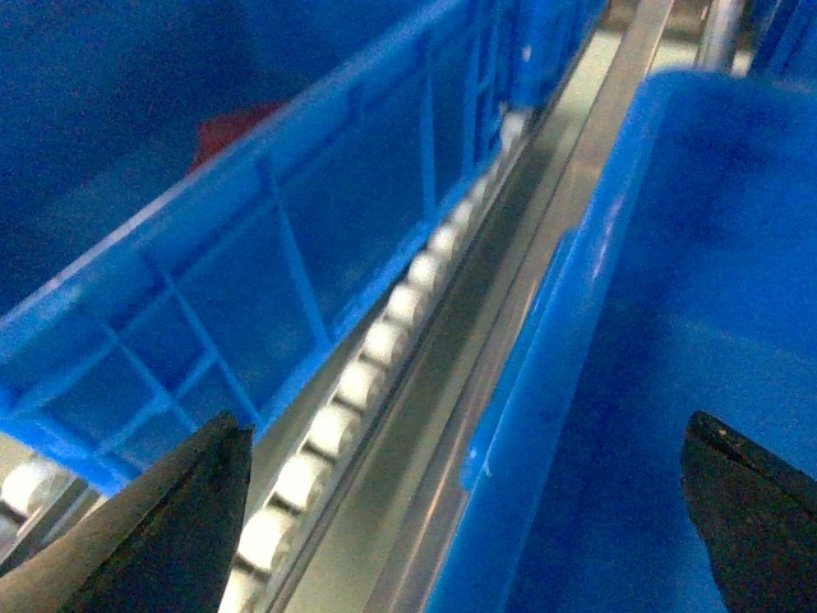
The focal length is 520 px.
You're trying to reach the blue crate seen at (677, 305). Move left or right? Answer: right
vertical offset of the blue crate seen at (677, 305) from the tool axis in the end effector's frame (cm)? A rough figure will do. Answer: down 9 cm
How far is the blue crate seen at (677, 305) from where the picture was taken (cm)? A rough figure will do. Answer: 33 cm
